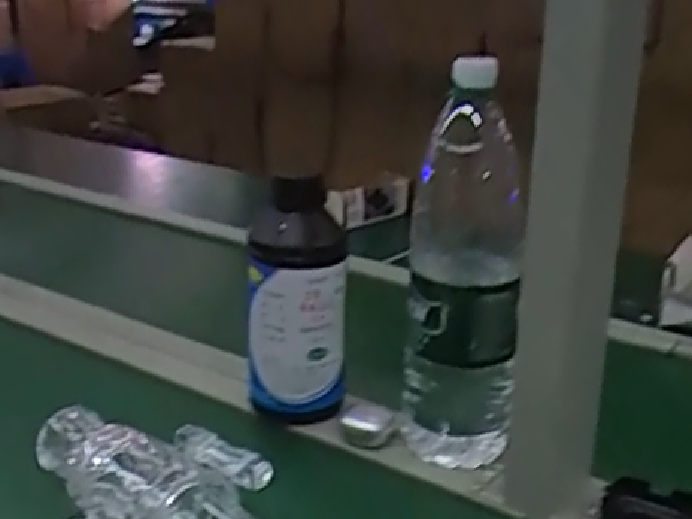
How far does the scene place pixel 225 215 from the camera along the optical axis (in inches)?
89.48

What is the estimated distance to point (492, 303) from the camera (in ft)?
2.319

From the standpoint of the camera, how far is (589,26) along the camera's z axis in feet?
1.881

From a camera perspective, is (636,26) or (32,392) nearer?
(636,26)

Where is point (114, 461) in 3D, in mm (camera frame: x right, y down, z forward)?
(-169, 148, 673)

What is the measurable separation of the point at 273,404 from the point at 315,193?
0.637 ft

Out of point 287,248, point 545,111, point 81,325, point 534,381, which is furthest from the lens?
point 81,325

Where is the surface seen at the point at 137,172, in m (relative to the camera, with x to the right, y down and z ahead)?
(-0.480, -0.201, 2.125)

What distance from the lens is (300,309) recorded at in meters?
0.780

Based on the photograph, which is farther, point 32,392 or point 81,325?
point 32,392

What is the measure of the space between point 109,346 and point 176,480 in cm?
45.1

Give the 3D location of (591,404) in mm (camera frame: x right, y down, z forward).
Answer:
(187, 111, 715)

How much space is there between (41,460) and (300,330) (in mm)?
232

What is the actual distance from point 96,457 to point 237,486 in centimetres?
12.0

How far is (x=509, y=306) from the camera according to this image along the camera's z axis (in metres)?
0.712

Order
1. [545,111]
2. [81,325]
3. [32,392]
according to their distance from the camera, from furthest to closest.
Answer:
1. [32,392]
2. [81,325]
3. [545,111]

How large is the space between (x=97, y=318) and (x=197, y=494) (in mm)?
450

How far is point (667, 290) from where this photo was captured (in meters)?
1.041

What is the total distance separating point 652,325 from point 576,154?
48.1 centimetres

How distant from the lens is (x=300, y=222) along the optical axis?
2.543 feet

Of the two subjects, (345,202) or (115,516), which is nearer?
(115,516)

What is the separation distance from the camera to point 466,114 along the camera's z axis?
0.681m

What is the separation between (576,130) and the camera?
0.601 meters
